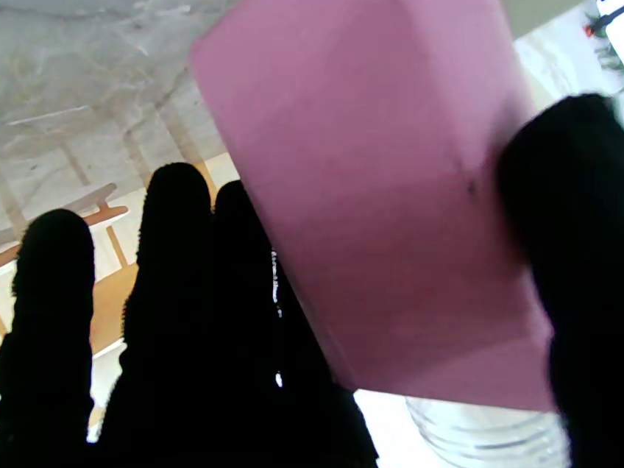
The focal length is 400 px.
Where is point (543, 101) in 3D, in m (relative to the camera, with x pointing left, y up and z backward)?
(-0.353, 0.207, -0.691)

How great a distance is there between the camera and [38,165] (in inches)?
7.16

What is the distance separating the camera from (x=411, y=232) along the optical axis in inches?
3.31

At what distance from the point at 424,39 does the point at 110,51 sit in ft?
0.337

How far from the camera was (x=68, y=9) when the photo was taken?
92 mm

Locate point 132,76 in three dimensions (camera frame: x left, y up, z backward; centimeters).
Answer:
(7.0, 6.2, -14.6)

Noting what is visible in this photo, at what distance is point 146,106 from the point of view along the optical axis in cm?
18.3

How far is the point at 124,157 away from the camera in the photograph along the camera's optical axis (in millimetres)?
249

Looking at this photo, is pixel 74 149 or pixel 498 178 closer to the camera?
pixel 498 178

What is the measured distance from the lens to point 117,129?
0.192 meters

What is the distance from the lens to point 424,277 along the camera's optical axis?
0.088 metres

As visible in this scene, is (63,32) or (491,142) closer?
(491,142)

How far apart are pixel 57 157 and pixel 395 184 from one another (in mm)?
182

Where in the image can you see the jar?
(492, 440)

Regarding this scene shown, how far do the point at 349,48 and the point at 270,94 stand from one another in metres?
0.018

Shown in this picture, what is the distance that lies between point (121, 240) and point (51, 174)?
165mm

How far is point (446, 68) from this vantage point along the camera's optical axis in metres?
0.071
